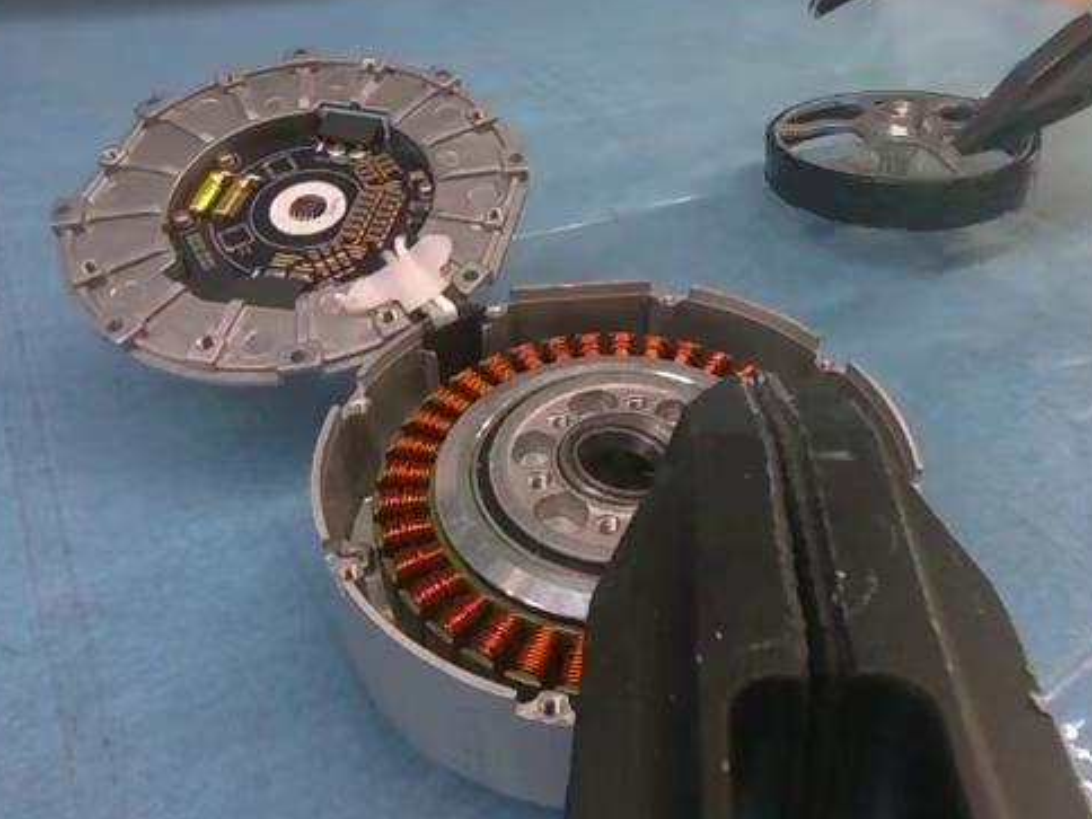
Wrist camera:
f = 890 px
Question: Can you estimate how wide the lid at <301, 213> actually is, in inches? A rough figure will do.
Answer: ~4in.

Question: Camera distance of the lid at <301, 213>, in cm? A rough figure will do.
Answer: ~19cm.

